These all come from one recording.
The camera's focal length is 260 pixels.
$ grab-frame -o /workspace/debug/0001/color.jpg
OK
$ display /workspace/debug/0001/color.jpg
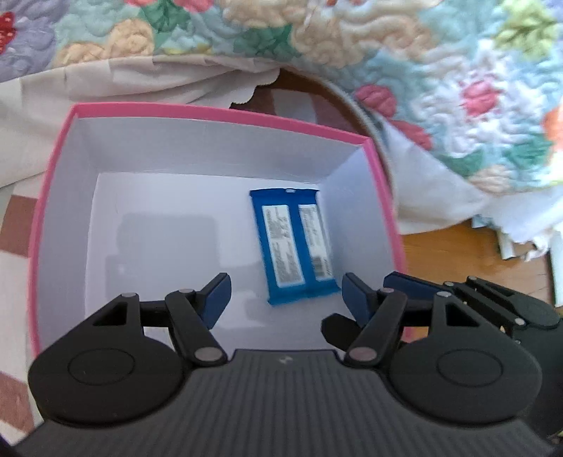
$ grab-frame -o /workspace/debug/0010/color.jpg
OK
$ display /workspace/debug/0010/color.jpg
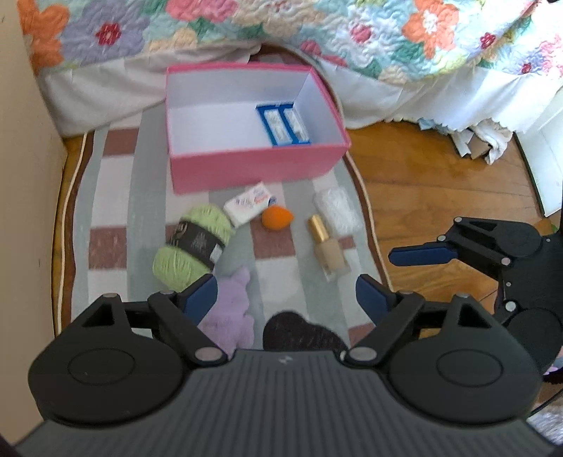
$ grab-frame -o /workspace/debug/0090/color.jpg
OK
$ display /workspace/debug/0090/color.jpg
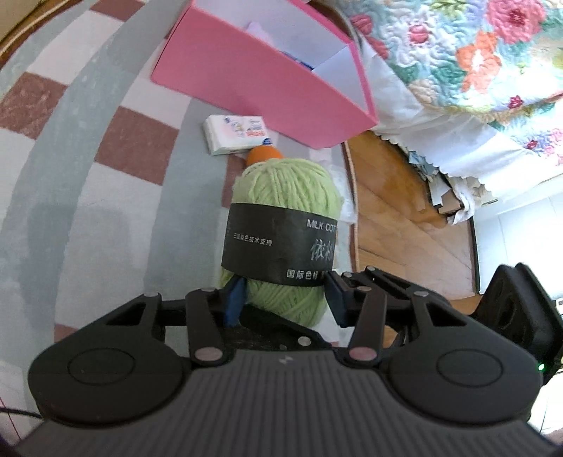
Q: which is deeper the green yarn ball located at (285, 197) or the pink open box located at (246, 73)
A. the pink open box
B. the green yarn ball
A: A
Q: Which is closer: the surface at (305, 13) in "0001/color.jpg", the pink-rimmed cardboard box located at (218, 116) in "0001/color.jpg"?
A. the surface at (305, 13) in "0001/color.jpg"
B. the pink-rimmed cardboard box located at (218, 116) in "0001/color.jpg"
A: A
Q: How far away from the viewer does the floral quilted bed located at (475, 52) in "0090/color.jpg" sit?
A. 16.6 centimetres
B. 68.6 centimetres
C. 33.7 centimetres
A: C
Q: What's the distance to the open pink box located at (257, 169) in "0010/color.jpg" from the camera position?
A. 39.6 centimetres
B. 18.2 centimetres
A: A
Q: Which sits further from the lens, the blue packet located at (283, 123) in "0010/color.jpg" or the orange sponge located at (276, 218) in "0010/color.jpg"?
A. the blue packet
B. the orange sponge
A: A
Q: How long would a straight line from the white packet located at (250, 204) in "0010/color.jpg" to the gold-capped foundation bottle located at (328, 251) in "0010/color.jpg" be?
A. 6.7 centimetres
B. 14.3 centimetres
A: B
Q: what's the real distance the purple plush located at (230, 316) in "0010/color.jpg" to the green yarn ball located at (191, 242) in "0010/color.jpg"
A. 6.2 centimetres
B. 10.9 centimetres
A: B
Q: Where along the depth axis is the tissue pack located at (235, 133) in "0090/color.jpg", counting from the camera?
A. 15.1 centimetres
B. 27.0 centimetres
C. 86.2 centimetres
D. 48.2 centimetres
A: B
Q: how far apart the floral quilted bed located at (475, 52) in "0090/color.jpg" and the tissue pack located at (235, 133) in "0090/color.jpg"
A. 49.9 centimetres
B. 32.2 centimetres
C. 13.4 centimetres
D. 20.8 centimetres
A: A
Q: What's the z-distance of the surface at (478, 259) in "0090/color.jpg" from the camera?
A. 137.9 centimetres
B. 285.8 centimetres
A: A
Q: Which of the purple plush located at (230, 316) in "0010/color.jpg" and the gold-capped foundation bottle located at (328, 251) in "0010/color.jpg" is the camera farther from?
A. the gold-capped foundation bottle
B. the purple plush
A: A
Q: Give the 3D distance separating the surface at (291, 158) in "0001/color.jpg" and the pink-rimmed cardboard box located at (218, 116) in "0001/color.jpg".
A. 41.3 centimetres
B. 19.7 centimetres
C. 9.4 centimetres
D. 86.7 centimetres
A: C
